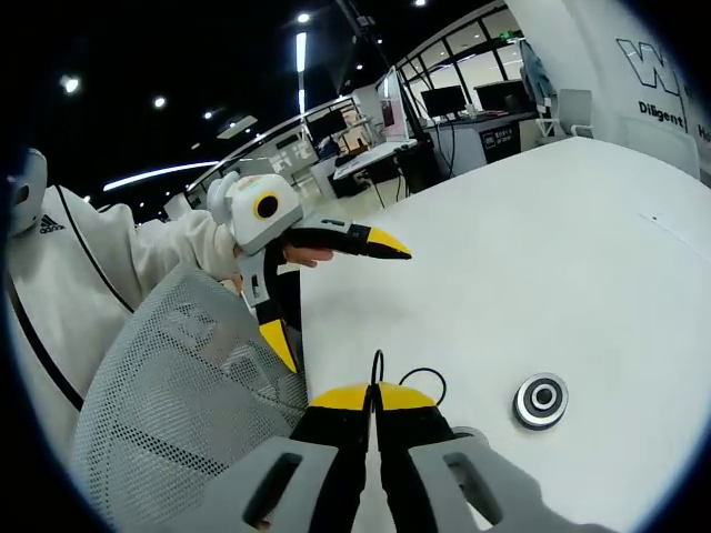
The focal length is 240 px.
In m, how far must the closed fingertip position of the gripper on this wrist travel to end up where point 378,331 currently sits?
0.131

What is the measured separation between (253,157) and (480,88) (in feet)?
16.765

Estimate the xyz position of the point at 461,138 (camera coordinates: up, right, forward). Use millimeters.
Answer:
(1248, 886, 1807)

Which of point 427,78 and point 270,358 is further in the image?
point 427,78

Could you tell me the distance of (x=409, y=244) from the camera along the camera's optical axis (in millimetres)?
375

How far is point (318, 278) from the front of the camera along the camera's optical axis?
0.410 metres

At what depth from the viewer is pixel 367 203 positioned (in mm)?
3164

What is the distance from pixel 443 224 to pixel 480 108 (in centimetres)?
414.0

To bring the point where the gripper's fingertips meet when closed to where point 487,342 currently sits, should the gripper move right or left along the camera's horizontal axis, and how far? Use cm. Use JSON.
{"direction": "right", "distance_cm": 10.6}

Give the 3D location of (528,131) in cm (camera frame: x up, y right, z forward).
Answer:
(132.2, 151.9, 152.0)

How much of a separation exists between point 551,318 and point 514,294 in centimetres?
5.1

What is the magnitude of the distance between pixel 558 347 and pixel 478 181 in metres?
0.446

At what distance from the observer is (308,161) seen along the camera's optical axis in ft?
16.838

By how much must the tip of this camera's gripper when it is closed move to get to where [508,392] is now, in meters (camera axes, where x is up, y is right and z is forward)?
(-0.033, 0.107, 0.017)

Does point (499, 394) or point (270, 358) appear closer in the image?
point (499, 394)

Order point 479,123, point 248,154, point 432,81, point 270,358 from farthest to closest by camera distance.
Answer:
point 248,154 > point 432,81 > point 479,123 > point 270,358

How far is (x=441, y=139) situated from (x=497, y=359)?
2.488m

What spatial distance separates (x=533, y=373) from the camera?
5.61 inches

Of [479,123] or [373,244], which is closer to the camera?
[373,244]

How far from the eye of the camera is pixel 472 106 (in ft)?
5.520

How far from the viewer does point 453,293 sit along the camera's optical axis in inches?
10.00

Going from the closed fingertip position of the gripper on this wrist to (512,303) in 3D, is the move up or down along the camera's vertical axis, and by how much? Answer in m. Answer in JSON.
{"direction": "up", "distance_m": 0.030}

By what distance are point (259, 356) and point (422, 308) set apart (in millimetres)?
196

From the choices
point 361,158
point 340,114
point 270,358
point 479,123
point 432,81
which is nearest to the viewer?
point 270,358

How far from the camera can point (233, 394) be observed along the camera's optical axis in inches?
7.20

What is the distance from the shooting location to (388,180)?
3601 millimetres

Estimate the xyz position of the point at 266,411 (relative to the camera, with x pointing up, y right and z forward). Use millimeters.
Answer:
(-143, -103, 196)
